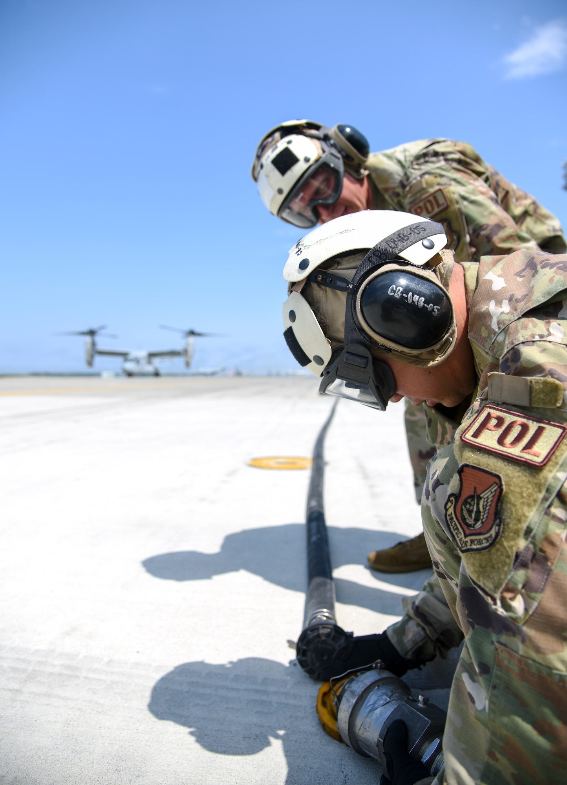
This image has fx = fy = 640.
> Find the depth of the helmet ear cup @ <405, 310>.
731 millimeters.
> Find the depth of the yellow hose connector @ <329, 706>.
863 millimeters.
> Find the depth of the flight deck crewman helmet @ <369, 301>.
744 millimeters.
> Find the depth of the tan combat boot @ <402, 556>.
1329 millimeters.
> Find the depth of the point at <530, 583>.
574 millimeters.
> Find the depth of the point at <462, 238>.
1268 millimeters.
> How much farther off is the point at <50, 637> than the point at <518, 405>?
Approximately 406 millimeters.
